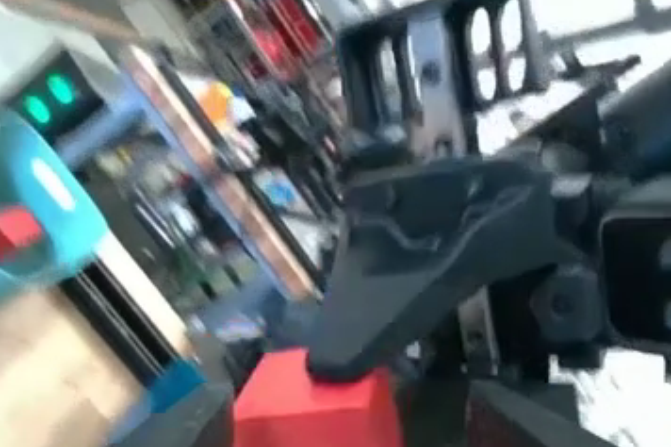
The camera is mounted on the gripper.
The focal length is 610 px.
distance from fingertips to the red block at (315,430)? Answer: The red block at (315,430) is 2.3 cm away.
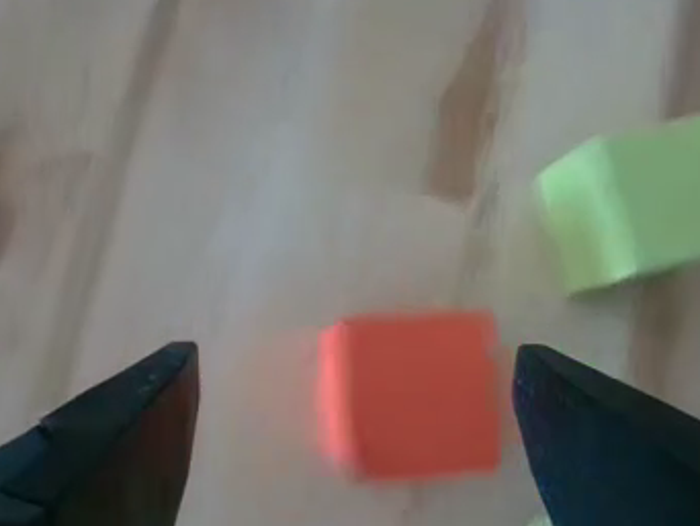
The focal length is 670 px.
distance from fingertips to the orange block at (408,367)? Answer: The orange block at (408,367) is 1.6 cm away.
